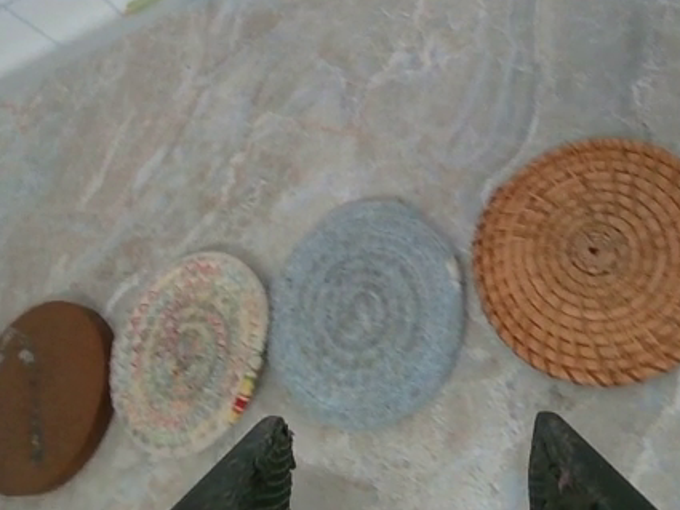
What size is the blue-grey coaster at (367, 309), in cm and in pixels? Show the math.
Real size ≈ 11.0 cm
Edge pixels: (367, 199), (367, 427)
Apparent size = 427 - 199 = 228 px
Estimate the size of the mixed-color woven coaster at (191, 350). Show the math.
Real size ≈ 10.6 cm
Edge pixels: (163, 455), (214, 252)
Apparent size = √((214 - 163)² + (455 - 252)²) = 209 px
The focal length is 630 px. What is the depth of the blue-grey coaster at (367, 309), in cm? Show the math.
Depth = focal length × real size / apparent size = 630 × 11.0 / 228 = 30.4 cm
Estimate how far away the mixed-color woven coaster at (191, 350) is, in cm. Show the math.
Depth = focal length × real size / apparent size = 630 × 10.6 / 209 = 32.0 cm
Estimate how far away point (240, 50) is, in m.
0.404
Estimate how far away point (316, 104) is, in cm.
36.1
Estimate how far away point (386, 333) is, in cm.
28.7
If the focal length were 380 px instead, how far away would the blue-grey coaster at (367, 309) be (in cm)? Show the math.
Depth = focal length × real size / apparent size = 380 × 11.0 / 228 = 18.3 cm
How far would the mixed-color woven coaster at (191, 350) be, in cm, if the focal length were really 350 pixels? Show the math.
Depth = focal length × real size / apparent size = 350 × 10.6 / 209 = 17.8 cm
